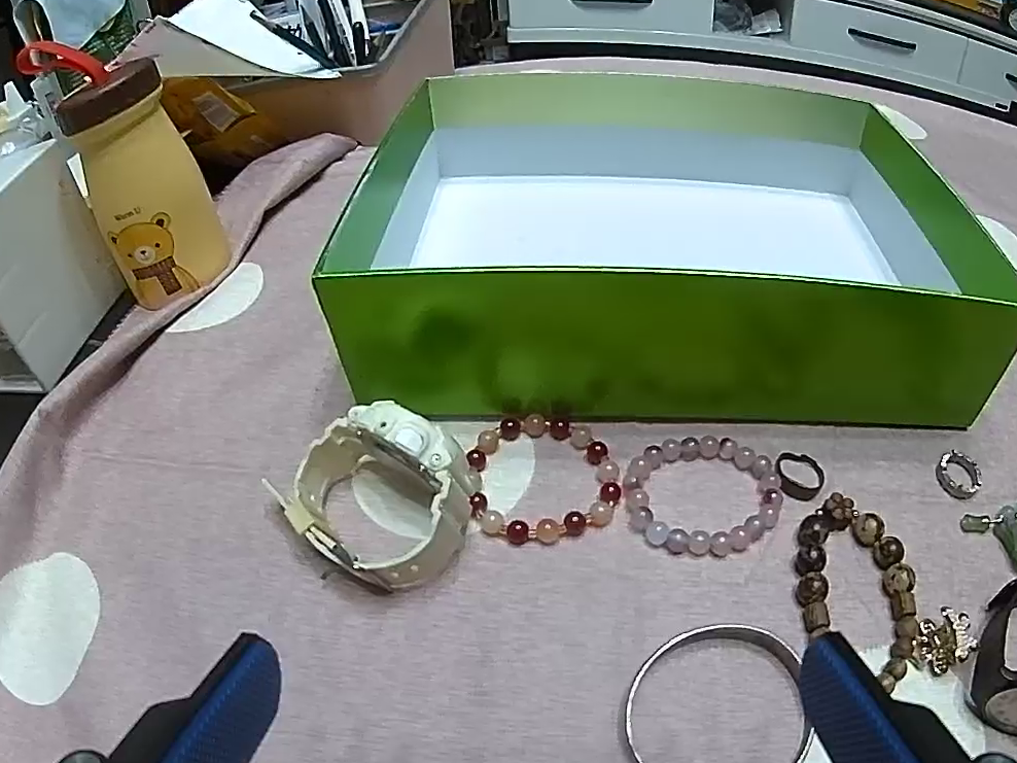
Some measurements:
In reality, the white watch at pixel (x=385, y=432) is 60 mm wide.
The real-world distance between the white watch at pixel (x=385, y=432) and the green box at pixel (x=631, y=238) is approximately 197 mm.
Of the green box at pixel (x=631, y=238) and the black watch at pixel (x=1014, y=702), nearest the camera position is the black watch.
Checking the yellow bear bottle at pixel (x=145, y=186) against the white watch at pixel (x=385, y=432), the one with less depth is the white watch.
